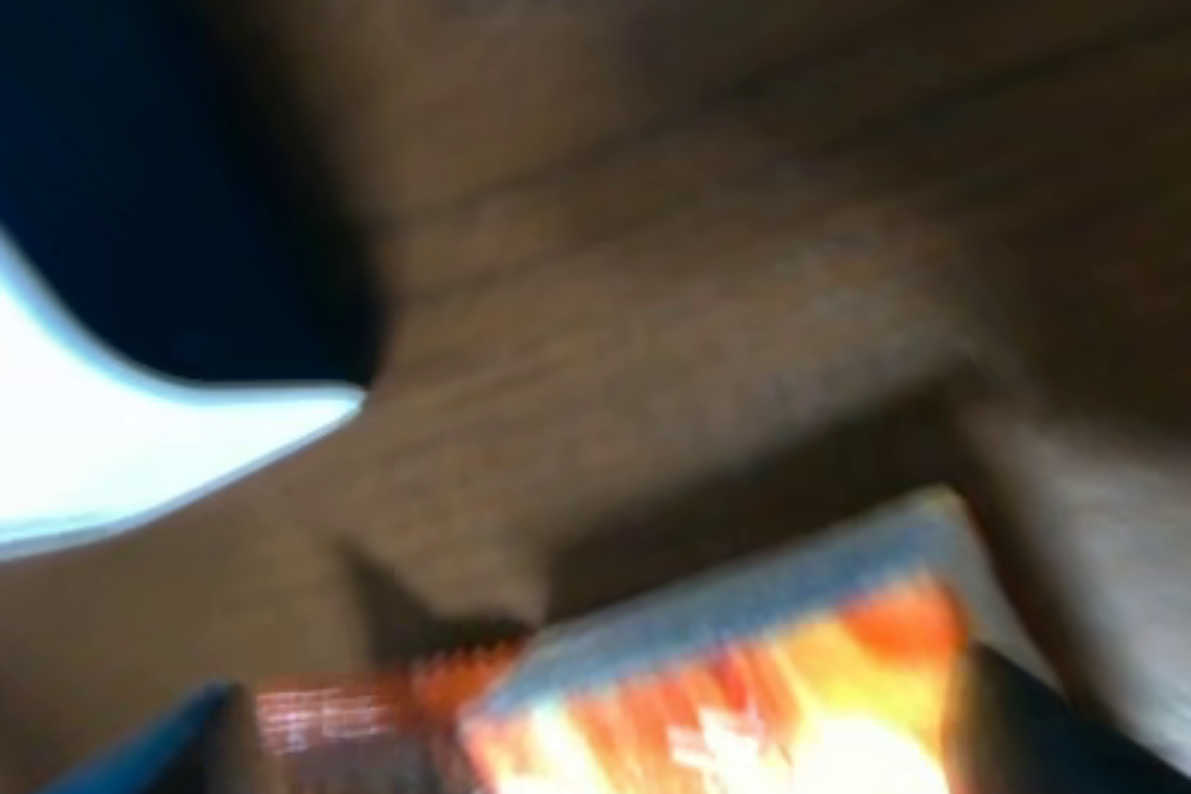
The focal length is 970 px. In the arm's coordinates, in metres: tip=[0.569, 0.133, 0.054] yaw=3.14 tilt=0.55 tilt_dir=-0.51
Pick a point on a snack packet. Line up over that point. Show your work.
Snack packet: pixel (708, 738)
Where the gripper would land: (676, 650)
Error right in the image ≈ 0.005 m
Error up in the image ≈ -0.011 m
Image right, in the arm's axes = (cos(yaw), sin(yaw)) = (cos(3.14), sin(3.14)) = (-1.000, 0.002)
Image up, in the arm's axes = (-sin(yaw), cos(yaw)) = (-0.002, -1.000)
Move = error right × image right + error up × image up = 0.005 × (-1.000, 0.002) + (-0.011) × (-0.002, -1.000) = (-0.005, 0.011) m
Goal = tip + move = (0.569, 0.133) + (-0.005, 0.011) = (0.564, 0.144) m
Length of the move = √((-0.005)² + 0.011²) = 0.012 m
Lined up before moving (within 0.02 m)? 0.012 < 0.02, so yes
